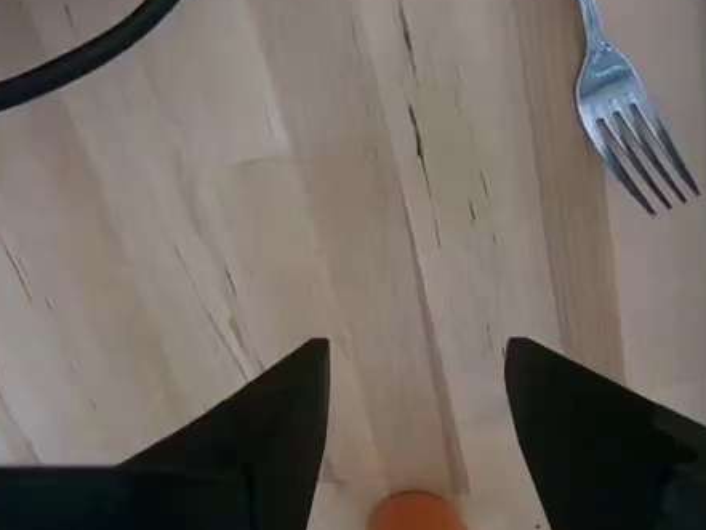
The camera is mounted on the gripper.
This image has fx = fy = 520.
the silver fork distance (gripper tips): 17 cm
